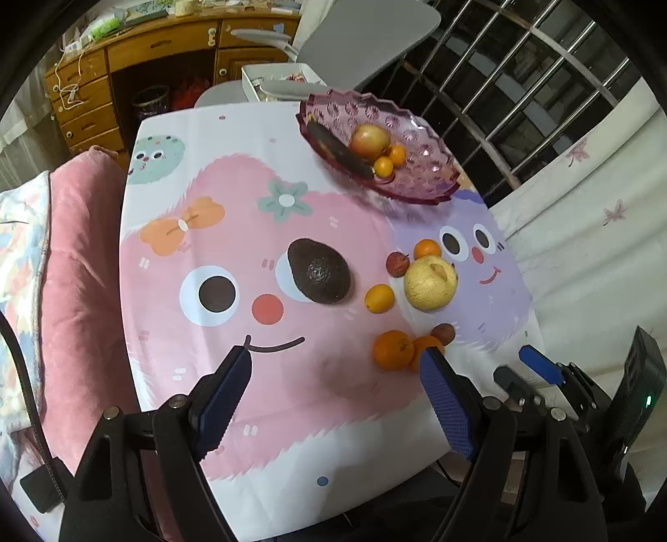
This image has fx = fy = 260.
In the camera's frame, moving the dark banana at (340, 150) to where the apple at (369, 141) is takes 5 cm to the right, 4 cm up and 4 cm forward.
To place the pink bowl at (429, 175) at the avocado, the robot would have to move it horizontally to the left in the image.
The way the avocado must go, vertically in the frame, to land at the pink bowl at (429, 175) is up.
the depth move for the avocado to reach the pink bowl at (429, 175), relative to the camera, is farther
